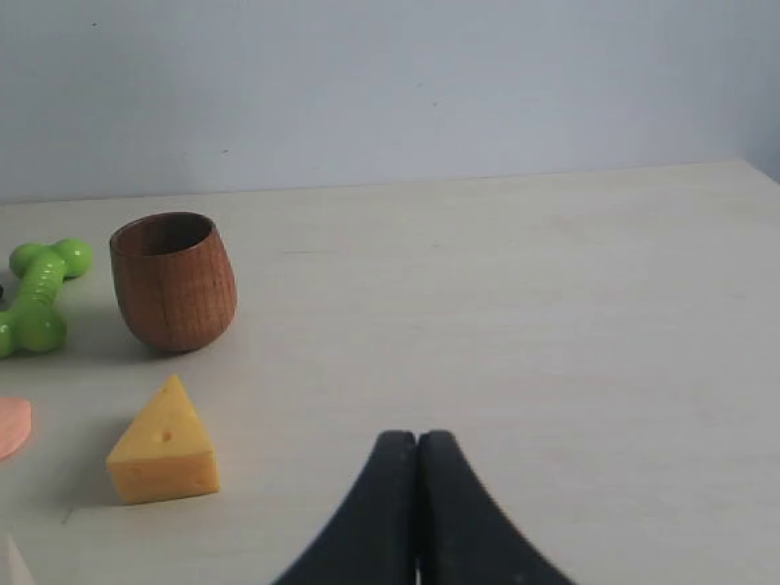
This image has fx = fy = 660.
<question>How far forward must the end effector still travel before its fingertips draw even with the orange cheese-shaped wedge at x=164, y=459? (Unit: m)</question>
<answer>About 0.164 meters along the axis.</answer>
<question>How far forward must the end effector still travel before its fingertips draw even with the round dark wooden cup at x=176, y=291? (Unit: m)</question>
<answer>About 0.272 meters along the axis.</answer>
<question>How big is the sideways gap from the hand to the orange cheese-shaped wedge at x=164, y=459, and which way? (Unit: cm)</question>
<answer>Estimate: 11.5 centimeters left.</answer>
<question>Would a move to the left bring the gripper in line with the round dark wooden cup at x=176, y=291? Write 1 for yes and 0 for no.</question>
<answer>1</answer>
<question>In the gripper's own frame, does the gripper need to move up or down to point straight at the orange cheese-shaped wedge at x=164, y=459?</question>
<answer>Move the gripper down.</answer>
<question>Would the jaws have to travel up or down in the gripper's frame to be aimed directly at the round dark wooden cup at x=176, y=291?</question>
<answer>The gripper should go down.</answer>
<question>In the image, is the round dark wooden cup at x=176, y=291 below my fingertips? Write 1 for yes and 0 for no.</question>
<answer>0.</answer>
